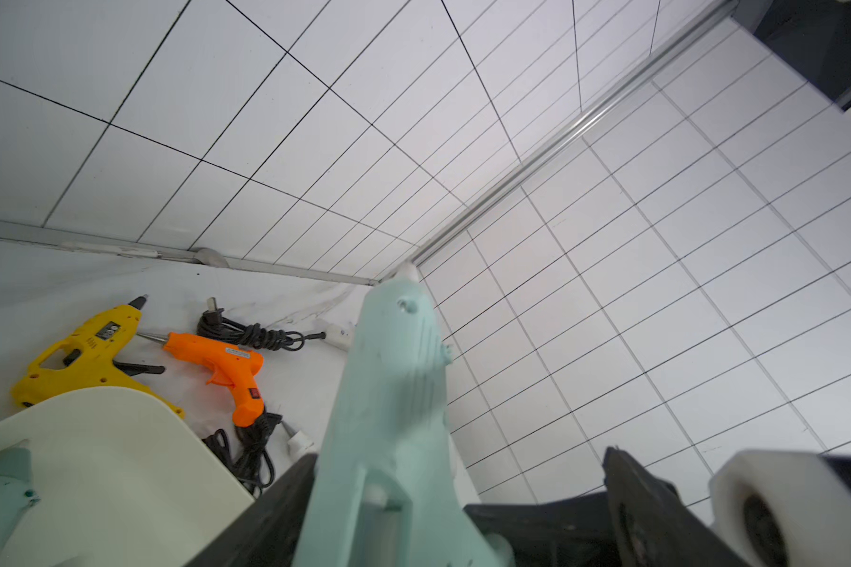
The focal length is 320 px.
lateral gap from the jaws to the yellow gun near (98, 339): Left by 0.339 m
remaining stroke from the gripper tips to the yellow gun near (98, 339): 0.186 m
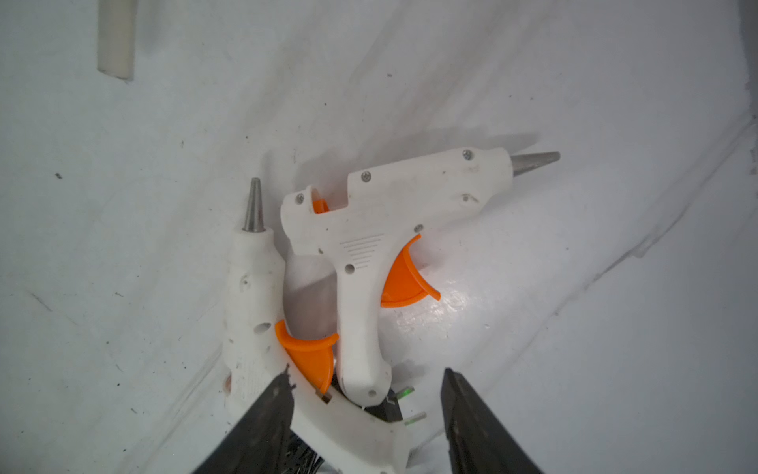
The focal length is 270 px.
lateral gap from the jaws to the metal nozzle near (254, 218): Left by 0.056 m
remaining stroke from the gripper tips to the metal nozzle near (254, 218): 0.056 m
